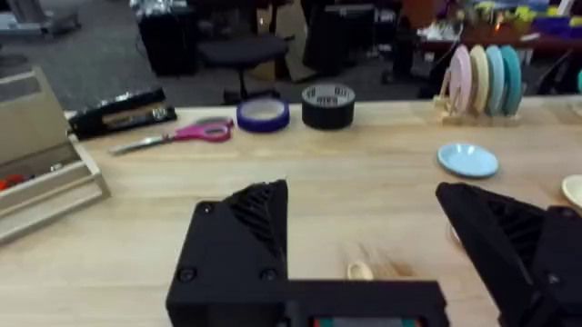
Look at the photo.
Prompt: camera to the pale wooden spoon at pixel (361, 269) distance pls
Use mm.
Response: 347

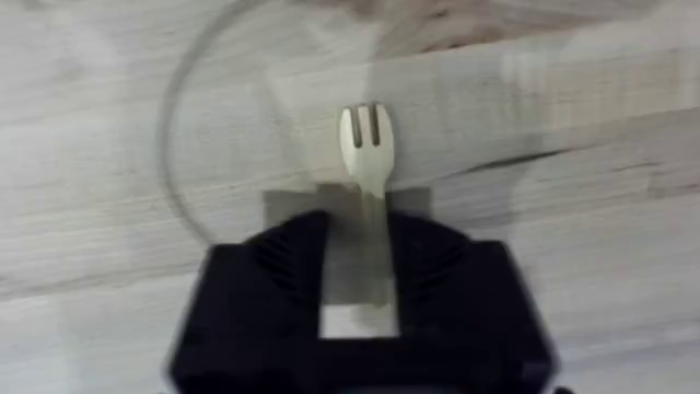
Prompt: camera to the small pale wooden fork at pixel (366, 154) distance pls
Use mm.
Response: 188

